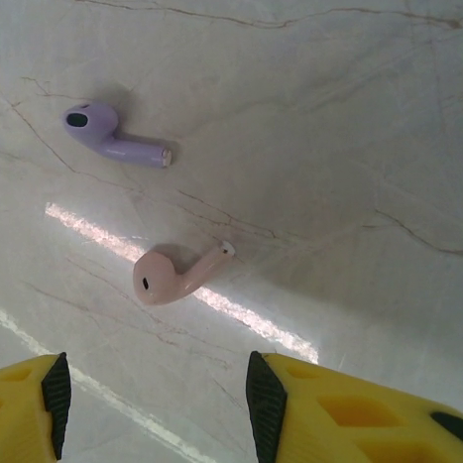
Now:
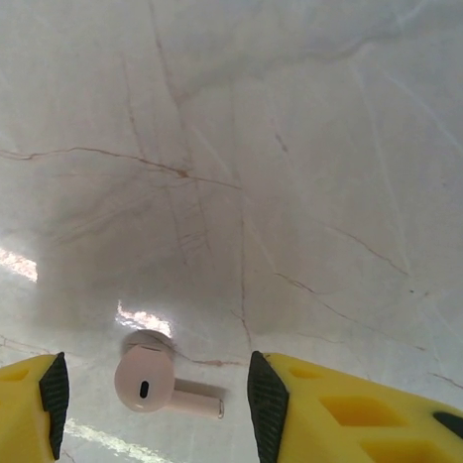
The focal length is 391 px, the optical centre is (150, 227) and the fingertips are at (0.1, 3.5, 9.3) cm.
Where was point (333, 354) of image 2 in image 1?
out of view
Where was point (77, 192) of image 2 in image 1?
[328, 57]
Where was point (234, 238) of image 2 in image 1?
out of view
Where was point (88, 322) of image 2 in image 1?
[320, 200]
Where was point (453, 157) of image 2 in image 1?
out of view
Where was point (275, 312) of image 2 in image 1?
out of view
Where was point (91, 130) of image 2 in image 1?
out of view
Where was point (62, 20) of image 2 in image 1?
out of view
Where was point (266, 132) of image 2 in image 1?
out of view
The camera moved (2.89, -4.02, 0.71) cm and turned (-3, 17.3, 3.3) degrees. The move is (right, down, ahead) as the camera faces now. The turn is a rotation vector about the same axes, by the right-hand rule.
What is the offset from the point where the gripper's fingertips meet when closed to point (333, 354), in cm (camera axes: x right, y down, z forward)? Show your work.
Match in image 1: out of view, so can't triangulate
Depth by eye ≈ 10.5 cm
Right of the camera = (x - centre x) * depth / focal length = (333 - 150) * 10.5 / 391 = 4.9 cm
Down from the camera = (y - centre y) * depth / focal length = (354 - 227) * 10.5 / 391 = 3.4 cm
From the fingertips = (right, down, depth) - fingertips = (4.9, 3.4, 10.5) - (0.1, 3.5, 9.3) = (4.8, -0.1, 1.2) cm
Would closing now pinch that exact spot? maybe
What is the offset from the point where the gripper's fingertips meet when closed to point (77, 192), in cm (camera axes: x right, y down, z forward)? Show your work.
Match in image 1: (328, 57)
Lens distortion: small
With the camera's turn undone = (328, 57) rotated by (3, -17.3, -3.3) degrees = (192, 41)
Parallax in y = 41 - 192 = -151 px
Pixels from centre = 41 - 227 = -186 px
Depth = (focal length * move down - pixels from centre * move ahead) / parallax = (391 * (-4.02) - (-186) * 0.71) / (-151) = (-1571.82 - (-132.06)) / (-151) = -1439.76 / (-151) = 9.5 cm
Right of the camera = (x - centre x) * depth / focal length = (77 - 150) * 9.5 / 391 = -1.8 cm
Down from the camera = (y - centre y) * depth / focal length = (192 - 227) * 9.5 / 391 = -0.9 cm
From the fingertips = (right, down, depth) - fingertips = (-1.8, -0.9, 9.5) - (0.1, 3.5, 9.3) = (-1.9, -4.4, 0.2) cm
Would closing now pinch that exact spot? no
